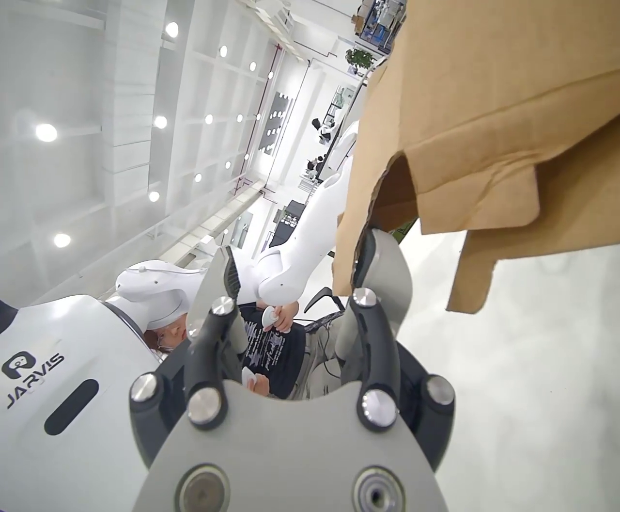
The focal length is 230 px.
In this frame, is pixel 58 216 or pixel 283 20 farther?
pixel 283 20

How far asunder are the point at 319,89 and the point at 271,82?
147.2cm

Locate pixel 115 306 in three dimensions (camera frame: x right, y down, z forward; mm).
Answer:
(-332, 111, 411)

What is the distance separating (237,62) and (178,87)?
184.7 centimetres

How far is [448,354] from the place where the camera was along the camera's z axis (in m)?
0.324

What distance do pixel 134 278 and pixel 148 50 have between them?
471.4 centimetres

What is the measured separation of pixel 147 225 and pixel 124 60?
2832 mm

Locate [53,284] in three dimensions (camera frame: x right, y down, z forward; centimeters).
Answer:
(-387.3, 61.9, 346.3)

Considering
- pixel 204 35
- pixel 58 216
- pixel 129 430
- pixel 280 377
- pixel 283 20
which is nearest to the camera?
pixel 129 430

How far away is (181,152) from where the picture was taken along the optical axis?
15.676ft

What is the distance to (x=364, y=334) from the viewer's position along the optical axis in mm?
77

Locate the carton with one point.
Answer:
[484,121]

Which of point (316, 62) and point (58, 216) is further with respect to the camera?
point (316, 62)

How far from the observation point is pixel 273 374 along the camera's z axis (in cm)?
83.0

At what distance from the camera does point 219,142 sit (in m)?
5.686

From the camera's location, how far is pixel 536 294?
0.234 metres

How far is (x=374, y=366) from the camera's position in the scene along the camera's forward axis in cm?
6.6

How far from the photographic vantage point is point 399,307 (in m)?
0.094
